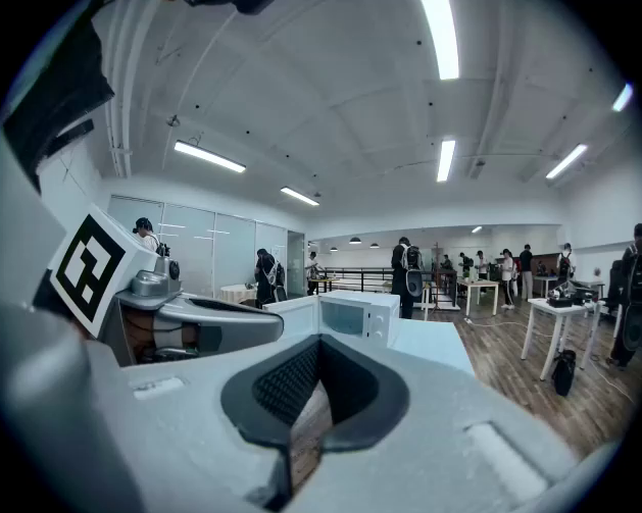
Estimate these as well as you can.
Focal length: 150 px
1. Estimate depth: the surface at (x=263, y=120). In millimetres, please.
Estimated at 2115 millimetres.
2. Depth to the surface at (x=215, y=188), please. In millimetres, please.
It's roughly 2965 millimetres from the lens.
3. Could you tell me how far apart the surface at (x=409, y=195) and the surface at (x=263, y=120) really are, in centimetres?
I'd say 382 centimetres.
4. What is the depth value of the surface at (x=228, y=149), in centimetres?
It's about 251 centimetres away.
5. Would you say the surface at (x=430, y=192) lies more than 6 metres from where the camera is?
no
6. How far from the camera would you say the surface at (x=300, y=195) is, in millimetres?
3406 millimetres, roughly.
